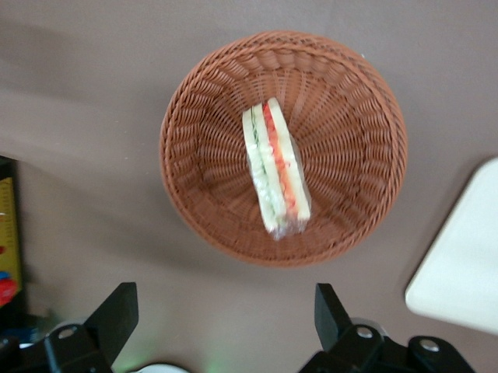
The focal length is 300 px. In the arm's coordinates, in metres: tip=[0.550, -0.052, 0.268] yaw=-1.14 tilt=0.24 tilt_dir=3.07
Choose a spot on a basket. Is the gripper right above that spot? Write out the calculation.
Basket: at (198, 155)
Where the gripper would land: (256, 181)
Gap right in the image ≈ -0.088 m
Gap up in the image ≈ 0.002 m
Image right, in the arm's axes = (cos(yaw), sin(yaw)) = (cos(-1.14), sin(-1.14)) = (0.418, -0.909)
Image up, in the arm's axes = (-sin(yaw), cos(yaw)) = (0.909, 0.418)
Move = gap right × image right + gap up × image up = -0.088 × (0.418, -0.909) + 0.002 × (0.909, 0.418) = (-0.035, 0.081) m
Goal = tip + move = (0.550, -0.052) + (-0.035, 0.081) = (0.515, 0.029) m
Length of the move = √((-0.035)² + 0.081²) = 0.088 m
Lined up (within 0.02 m)? 0.088 ≥ 0.02, so no
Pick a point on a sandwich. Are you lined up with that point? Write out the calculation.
Sandwich: at (274, 175)
Where the gripper would land: (256, 181)
Gap right in the image ≈ 0.018 m
Gap up in the image ≈ 0.008 m
Image right, in the arm's axes = (cos(yaw), sin(yaw)) = (cos(-1.14), sin(-1.14)) = (0.418, -0.909)
Image up, in the arm's axes = (-sin(yaw), cos(yaw)) = (0.909, 0.418)
Move = gap right × image right + gap up × image up = 0.018 × (0.418, -0.909) + 0.008 × (0.909, 0.418) = (0.015, -0.013) m
Goal = tip + move = (0.550, -0.052) + (0.015, -0.013) = (0.565, -0.065) m
Length of the move = √(0.015² + (-0.013)²) = 0.01985 m
Lined up (within 0.02 m)? 0.01985 < 0.02, so yes
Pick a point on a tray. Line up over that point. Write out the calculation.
Tray: at (461, 265)
Where the gripper would land: (256, 181)
Gap right in the image ≈ 0.297 m
Gap up in the image ≈ -0.162 m
Image right, in the arm's axes = (cos(yaw), sin(yaw)) = (cos(-1.14), sin(-1.14)) = (0.418, -0.909)
Image up, in the arm's axes = (-sin(yaw), cos(yaw)) = (0.909, 0.418)
Move = gap right × image right + gap up × image up = 0.297 × (0.418, -0.909) + (-0.162) × (0.909, 0.418) = (-0.023, -0.338) m
Goal = tip + move = (0.550, -0.052) + (-0.023, -0.338) = (0.527, -0.390) m
Length of the move = √((-0.023)² + (-0.338)²) = 0.339 m
Lined up already (within 0.02 m)? 0.339 ≥ 0.02, so no
